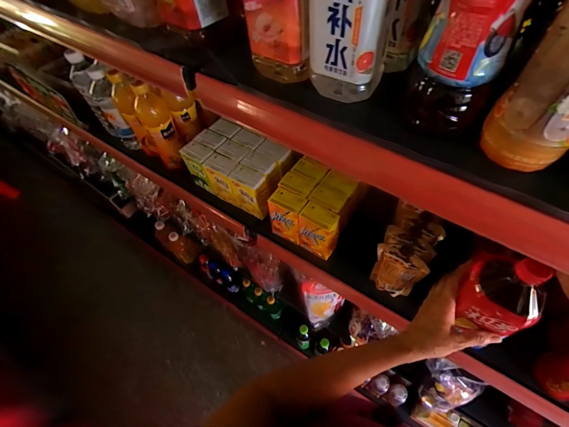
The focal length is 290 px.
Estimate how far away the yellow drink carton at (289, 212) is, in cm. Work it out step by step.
Edges: (287, 190), (287, 240)
Actual size ~ 9.9 cm
Size in pixels = 240 - 190 = 50 px
Distance from the camera = focal length * actual size / size in pixels = 290 * 9.9 / 50 = 57.4 cm
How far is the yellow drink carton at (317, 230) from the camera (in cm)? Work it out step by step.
Edges: (328, 209), (307, 250)
Actual size ~ 8.8 cm
Size in pixels = sqrt((328 - 307)**2 + (250 - 209)**2) = 46 px
Distance from the camera = focal length * actual size / size in pixels = 290 * 8.8 / 46 = 55.5 cm
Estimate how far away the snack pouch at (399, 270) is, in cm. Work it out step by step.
Edges: (377, 252), (429, 272)
Actual size ~ 9.4 cm
Size in pixels = sqrt((429 - 377)**2 + (272 - 252)**2) = 56 px
Distance from the camera = focal length * actual size / size in pixels = 290 * 9.4 / 56 = 48.7 cm
